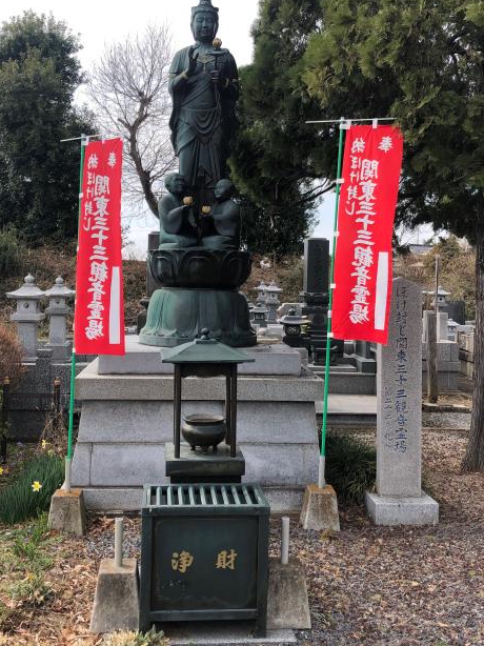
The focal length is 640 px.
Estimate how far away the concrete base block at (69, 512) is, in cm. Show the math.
Edges: (71, 488), (71, 535)
Actual span: about 35.6 cm
Span in the image = 535 - 488 = 47 px
Depth = focal length * actual span / span in the image = 640 * 35.6 / 47 = 484.8 cm
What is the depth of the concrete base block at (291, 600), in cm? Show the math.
Edges: (291, 560), (291, 630)
Actual span: about 38.9 cm
Span in the image = 630 - 560 = 70 px
Depth = focal length * actual span / span in the image = 640 * 38.9 / 70 = 355.7 cm
